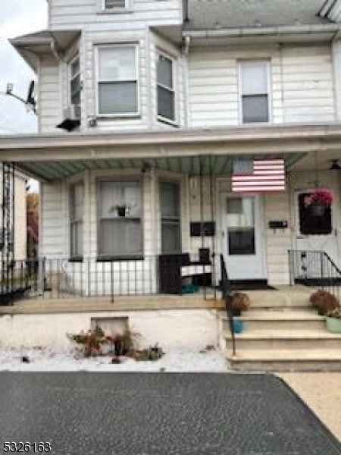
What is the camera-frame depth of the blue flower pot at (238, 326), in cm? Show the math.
Edge pixels: (237, 317), (238, 333)
Physical span across the view ≈ 24.0 cm
Span in pixels = √((238 - 237)² + (333 - 317)²) = 16 px
Focal length ≈ 430 px
Depth = focal length · physical span / span in pixels = 430 · 24.0 / 16 = 645.0 cm
